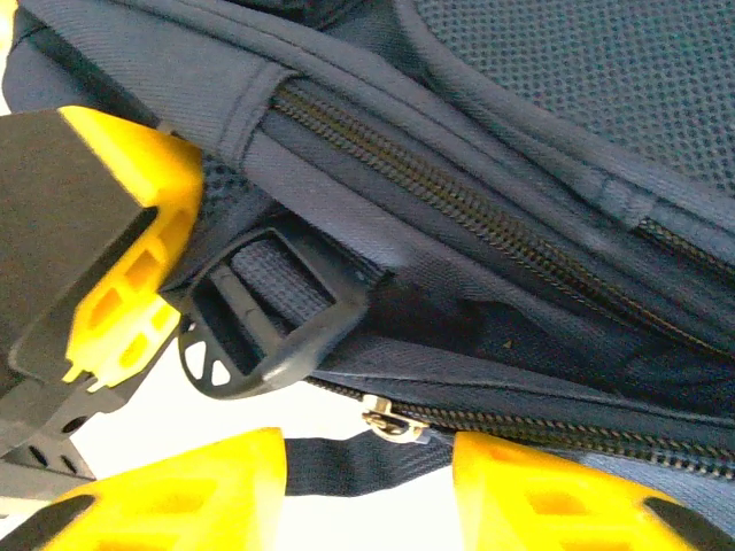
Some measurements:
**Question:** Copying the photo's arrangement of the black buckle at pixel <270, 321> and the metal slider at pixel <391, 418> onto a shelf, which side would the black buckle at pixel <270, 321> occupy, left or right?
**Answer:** left

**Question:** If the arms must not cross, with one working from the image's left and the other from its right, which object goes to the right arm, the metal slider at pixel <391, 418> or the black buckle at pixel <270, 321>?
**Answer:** the metal slider

